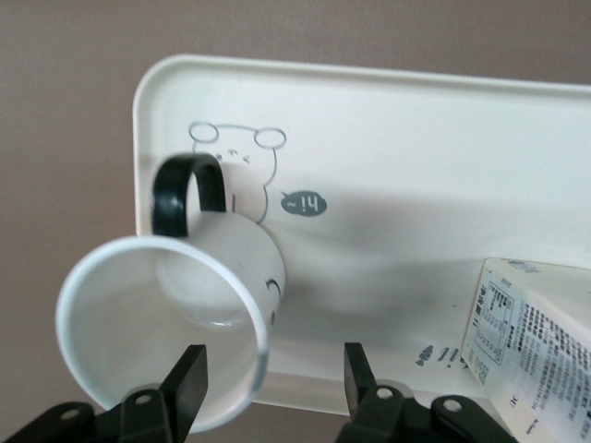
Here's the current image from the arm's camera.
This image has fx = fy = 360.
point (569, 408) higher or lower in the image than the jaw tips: lower
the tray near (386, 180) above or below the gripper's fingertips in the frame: above
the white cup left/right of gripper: left
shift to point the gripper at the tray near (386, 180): right 2 inches, then up 3 inches
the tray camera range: 8 inches
